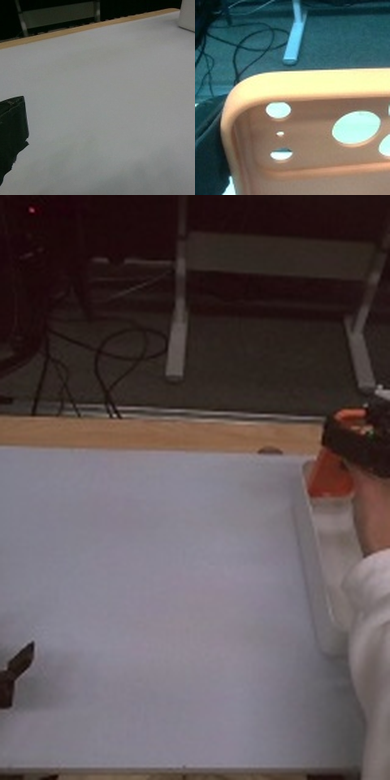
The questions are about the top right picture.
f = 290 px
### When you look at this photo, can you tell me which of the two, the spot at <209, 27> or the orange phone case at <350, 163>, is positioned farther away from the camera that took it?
spot at <209, 27>

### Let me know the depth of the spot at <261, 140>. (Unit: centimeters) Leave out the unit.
8.7

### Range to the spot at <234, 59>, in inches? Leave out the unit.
61.9

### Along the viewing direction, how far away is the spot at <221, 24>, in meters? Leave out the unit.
1.835

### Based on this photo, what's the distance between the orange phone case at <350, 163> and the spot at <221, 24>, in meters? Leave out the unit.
1.859

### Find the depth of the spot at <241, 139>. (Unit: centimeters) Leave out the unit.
8.4

